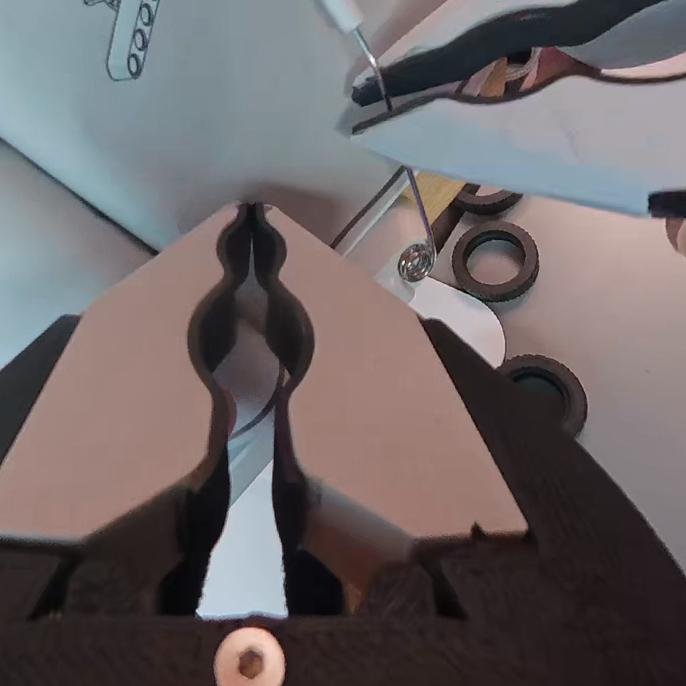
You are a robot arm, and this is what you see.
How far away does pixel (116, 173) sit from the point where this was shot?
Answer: Pixel (116, 173) sits about 12.2 centimeters away.
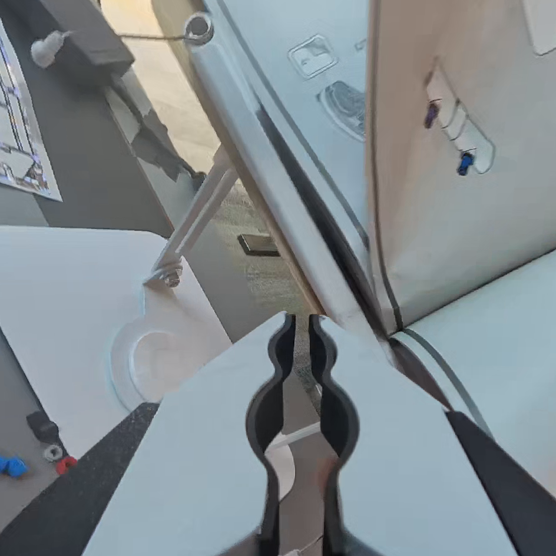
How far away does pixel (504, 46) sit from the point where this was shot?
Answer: Pixel (504, 46) sits about 16.9 centimeters away.
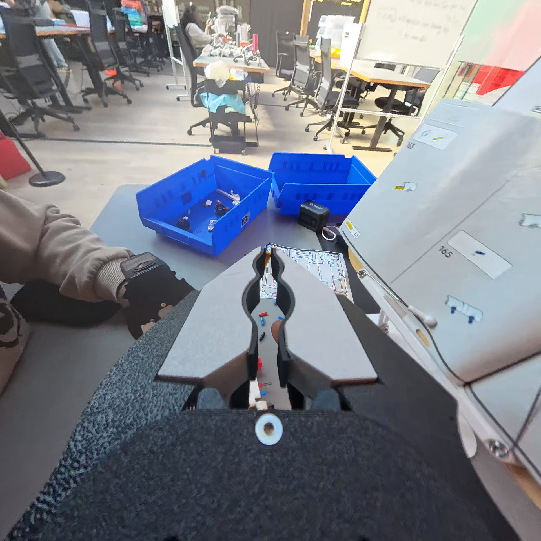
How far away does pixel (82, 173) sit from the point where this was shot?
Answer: Pixel (82, 173) sits about 211.4 centimeters away.
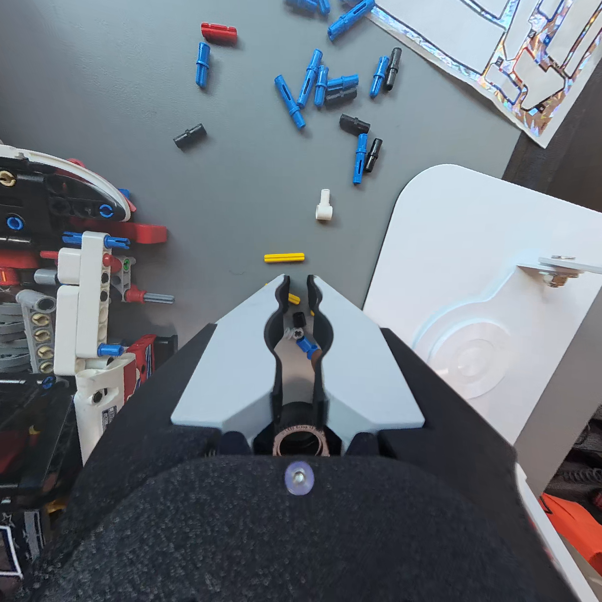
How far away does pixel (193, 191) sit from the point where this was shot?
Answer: Pixel (193, 191) sits about 13.5 centimeters away.
